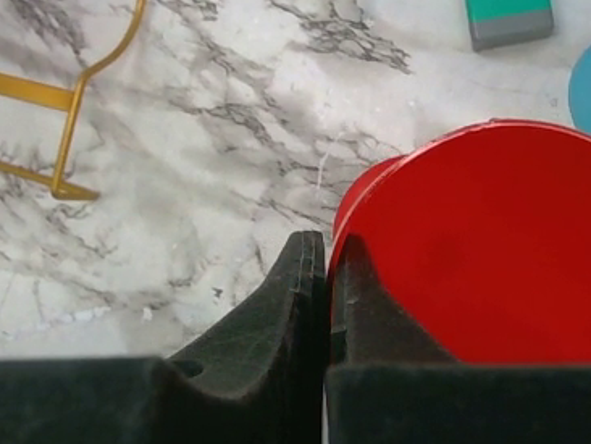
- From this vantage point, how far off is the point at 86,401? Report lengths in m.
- around 0.034 metres
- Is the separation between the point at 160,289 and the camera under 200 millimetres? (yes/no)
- no
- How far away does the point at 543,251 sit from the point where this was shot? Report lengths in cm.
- around 16.4 centimetres
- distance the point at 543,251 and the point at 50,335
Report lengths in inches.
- around 13.2 inches
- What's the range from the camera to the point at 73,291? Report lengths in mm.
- around 408 millimetres
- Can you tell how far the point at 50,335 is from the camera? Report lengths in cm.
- around 41.3 centimetres
